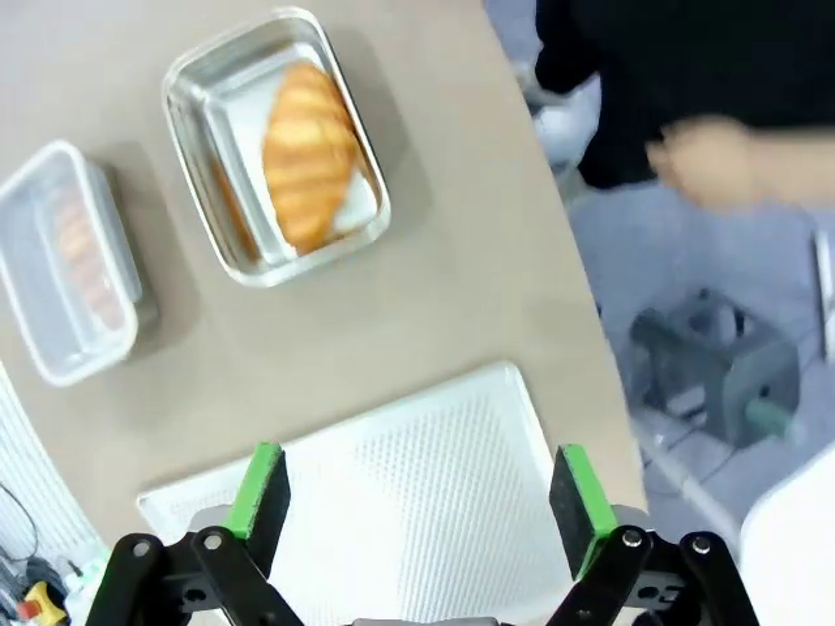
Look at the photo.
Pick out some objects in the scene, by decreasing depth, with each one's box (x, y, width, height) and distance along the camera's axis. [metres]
- gray metal stool: [630, 290, 170, 159], 0.894 m
- white perforated tray: [137, 363, 434, 263], 0.422 m
- clear plastic container: [0, 141, 142, 245], 0.365 m
- metal tray: [163, 8, 227, 279], 0.333 m
- croissant: [262, 63, 97, 190], 0.304 m

